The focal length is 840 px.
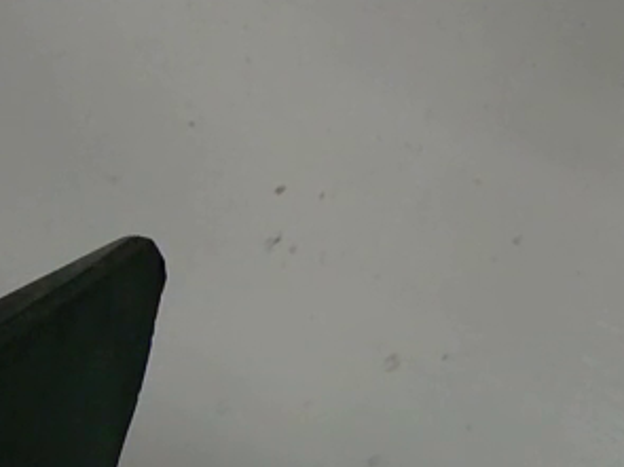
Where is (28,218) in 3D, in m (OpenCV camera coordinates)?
(-0.162, -0.010, 0.512)

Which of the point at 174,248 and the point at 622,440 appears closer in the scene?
the point at 622,440

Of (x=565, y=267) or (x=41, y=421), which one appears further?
(x=565, y=267)

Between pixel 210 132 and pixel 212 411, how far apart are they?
146 mm

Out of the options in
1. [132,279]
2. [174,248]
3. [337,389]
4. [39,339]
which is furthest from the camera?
[174,248]

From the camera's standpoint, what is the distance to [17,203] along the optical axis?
0.52 metres

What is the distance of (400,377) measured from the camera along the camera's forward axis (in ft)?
1.30

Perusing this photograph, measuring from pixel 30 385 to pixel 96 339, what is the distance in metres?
0.02

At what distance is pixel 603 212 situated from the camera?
1.198ft

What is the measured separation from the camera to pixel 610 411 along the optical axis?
354 millimetres

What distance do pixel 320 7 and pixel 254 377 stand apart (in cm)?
19.5

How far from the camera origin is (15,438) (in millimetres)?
112

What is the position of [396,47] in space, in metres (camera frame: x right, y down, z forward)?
(0.044, -0.096, 0.422)

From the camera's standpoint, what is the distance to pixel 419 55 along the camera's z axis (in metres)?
0.42

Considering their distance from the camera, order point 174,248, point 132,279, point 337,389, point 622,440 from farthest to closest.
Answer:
point 174,248
point 337,389
point 622,440
point 132,279

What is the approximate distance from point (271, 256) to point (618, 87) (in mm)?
192

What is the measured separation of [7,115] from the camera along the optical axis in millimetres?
532

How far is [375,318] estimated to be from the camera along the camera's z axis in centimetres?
40.7

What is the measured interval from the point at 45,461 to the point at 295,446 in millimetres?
308

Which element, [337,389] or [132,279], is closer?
[132,279]

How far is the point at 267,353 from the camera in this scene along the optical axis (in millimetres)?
430

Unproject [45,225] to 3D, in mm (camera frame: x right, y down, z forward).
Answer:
(-151, -6, 506)
